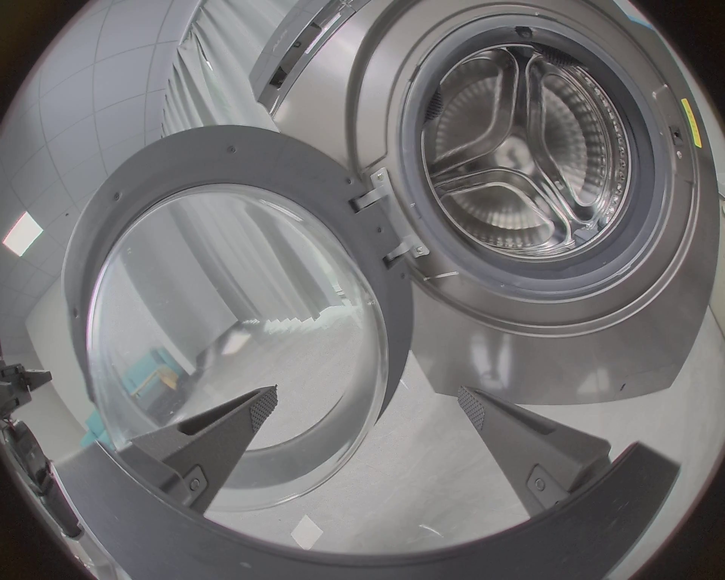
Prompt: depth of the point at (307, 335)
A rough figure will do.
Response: Somewhere near 131cm.

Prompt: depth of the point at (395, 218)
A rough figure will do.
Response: Somewhere near 25cm.

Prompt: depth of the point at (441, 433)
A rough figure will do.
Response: Somewhere near 38cm.

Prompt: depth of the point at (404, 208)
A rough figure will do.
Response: Somewhere near 24cm.

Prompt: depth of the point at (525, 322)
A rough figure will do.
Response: Somewhere near 23cm.

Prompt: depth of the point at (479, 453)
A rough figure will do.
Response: Somewhere near 29cm.

